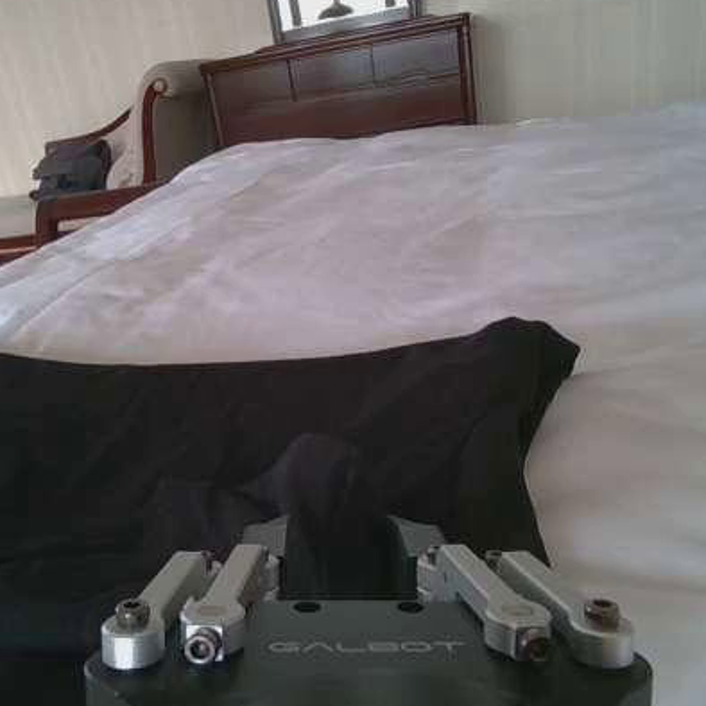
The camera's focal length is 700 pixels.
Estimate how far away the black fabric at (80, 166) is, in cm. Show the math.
True size ≈ 39.9 cm
Edges: (33, 175), (110, 161)
Apparent size = √((110 - 33)² + (175 - 161)²) = 78 px
Depth = focal length × true size / apparent size = 700 × 39.9 / 78 = 358.1 cm
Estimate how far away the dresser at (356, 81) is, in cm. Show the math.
True size ≈ 113.4 cm
Edges: (210, 99), (471, 67)
Apparent size = √((471 - 210)² + (99 - 67)²) = 263 px
Depth = focal length × true size / apparent size = 700 × 113.4 / 263 = 301.8 cm
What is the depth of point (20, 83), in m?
3.814
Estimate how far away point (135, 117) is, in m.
2.991
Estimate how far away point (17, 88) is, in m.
3.833
